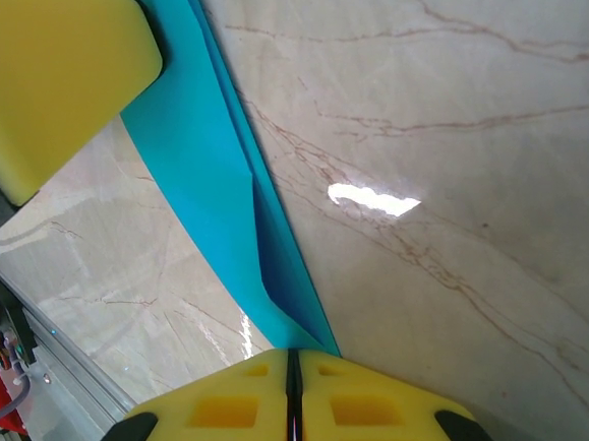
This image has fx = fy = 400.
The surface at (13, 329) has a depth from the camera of 0.335 metres.
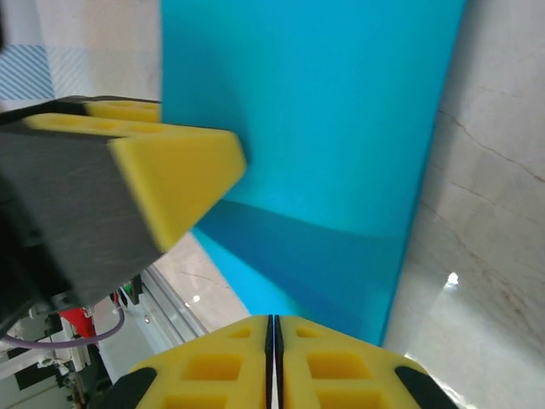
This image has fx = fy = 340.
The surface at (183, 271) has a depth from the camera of 0.266 metres.
